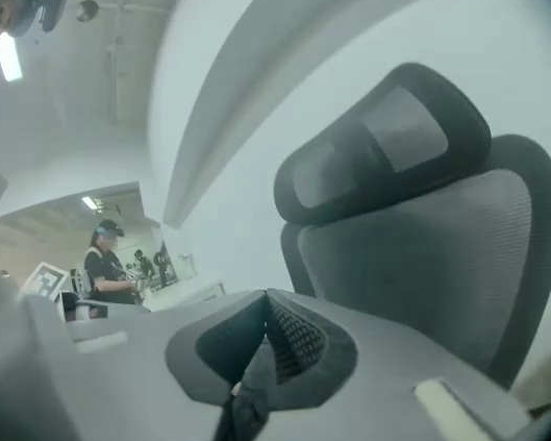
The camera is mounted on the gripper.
estimated depth of the spot at (297, 137) (inches)	17
the spot at (235, 226) z distance from camera (inches)	30
the spot at (278, 268) farther than the spot at (399, 289) by (inches)	13
the spot at (185, 230) camera distance (inches)	56
the spot at (328, 277) depth from viewpoint (inches)	15
the spot at (328, 277) ↔ the spot at (185, 230) distance (inches)	58
depth of the spot at (222, 169) (inches)	30
distance between the spot at (297, 137) and the spot at (222, 169) (inches)	19
